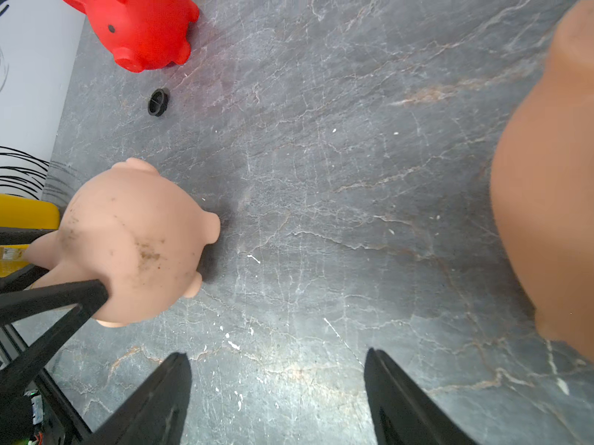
**Question:** Point 109,214 vs point 204,168, which is nearer the lens? Reply in plain English.
**Answer:** In the depth comparison of point 109,214 and point 204,168, the closer one is point 109,214.

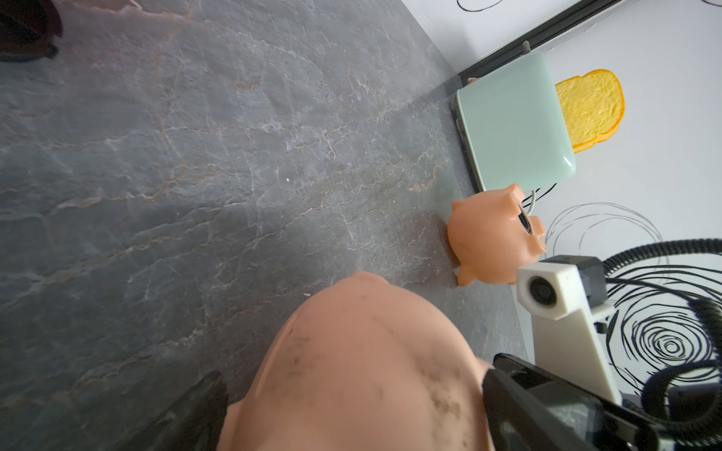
**Question:** The peach-tan piggy bank @ 491,240 vs point 137,105, which is nearer the lens? Reply in plain English.
**Answer:** In the depth comparison of the peach-tan piggy bank @ 491,240 and point 137,105, the closer one is point 137,105.

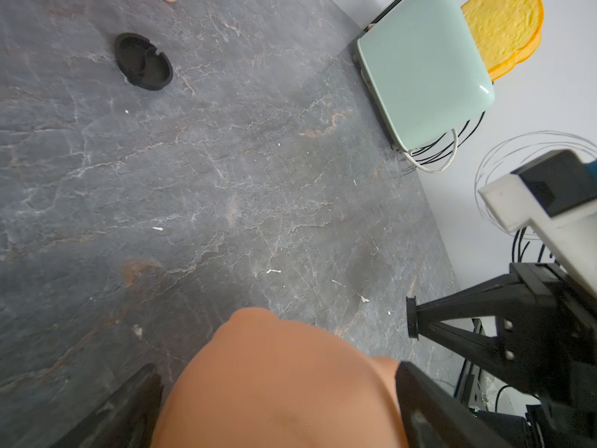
**Question:** Point 112,233 vs the toaster @ 424,77, which is nearer the lens? Reply in plain English.
**Answer:** In the depth comparison of point 112,233 and the toaster @ 424,77, the closer one is point 112,233.

